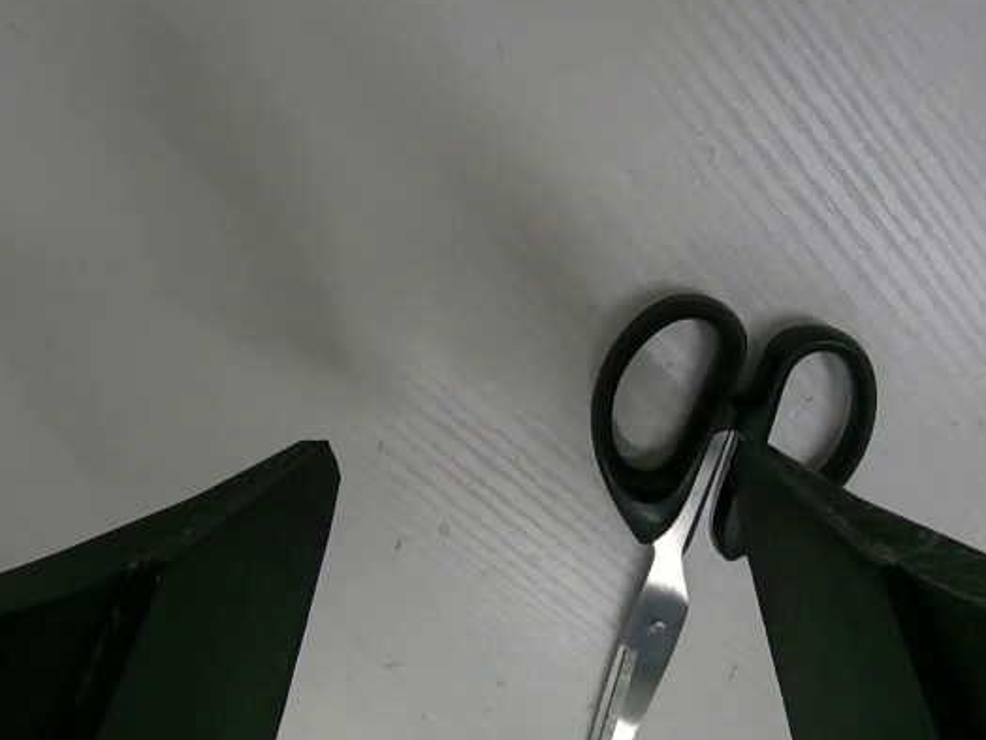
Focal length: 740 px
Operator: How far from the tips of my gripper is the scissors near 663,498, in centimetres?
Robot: 4.0 cm
